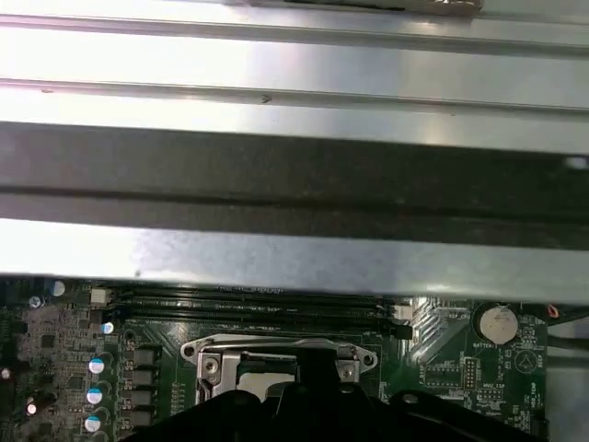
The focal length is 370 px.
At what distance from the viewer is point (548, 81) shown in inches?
8.98

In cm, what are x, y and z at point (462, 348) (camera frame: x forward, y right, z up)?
(19.2, 9.0, -6.5)

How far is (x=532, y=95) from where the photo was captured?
0.228 meters

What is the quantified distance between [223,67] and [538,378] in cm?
25.2

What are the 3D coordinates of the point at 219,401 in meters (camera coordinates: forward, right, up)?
(0.101, -0.020, -0.049)

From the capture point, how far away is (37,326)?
7.47 inches

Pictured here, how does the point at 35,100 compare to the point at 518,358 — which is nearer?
the point at 518,358

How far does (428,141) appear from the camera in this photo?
229mm

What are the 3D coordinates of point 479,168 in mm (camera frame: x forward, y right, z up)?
(45, 23, 7)

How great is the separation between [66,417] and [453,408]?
0.192m

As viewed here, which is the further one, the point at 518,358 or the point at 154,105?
the point at 154,105

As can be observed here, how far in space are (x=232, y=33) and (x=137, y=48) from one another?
0.195 feet

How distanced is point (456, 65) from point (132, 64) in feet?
0.663

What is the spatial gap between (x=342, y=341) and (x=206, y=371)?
0.071m

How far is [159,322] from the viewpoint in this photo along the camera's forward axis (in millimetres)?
191

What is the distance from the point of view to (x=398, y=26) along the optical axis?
0.739ft

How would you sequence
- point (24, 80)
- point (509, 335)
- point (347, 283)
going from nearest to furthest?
point (347, 283), point (509, 335), point (24, 80)

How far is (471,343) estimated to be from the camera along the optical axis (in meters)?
0.193

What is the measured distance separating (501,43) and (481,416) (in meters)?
0.226

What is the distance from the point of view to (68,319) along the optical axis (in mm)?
190

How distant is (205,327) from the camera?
0.191m

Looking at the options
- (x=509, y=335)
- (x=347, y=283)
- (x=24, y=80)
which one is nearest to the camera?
(x=347, y=283)

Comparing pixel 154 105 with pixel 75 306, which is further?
pixel 154 105
